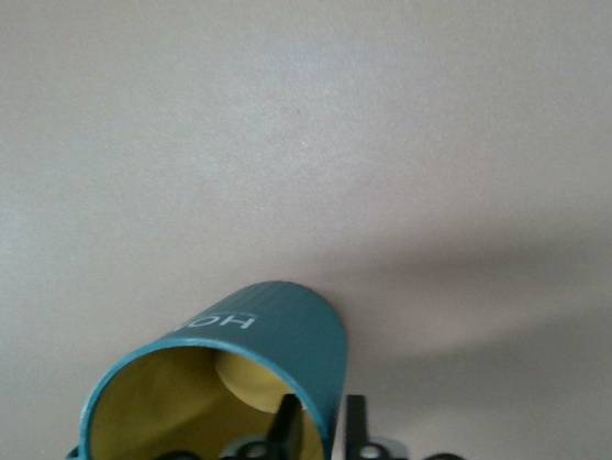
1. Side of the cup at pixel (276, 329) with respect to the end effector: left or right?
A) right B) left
B
